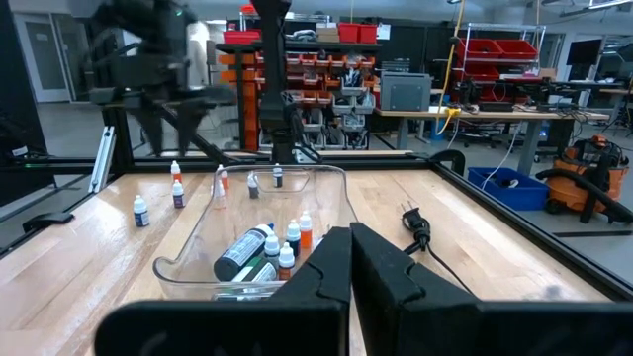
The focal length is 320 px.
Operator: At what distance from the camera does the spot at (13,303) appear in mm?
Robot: 319 mm
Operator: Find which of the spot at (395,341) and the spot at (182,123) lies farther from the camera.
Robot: the spot at (182,123)
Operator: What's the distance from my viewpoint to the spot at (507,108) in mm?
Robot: 2586 mm
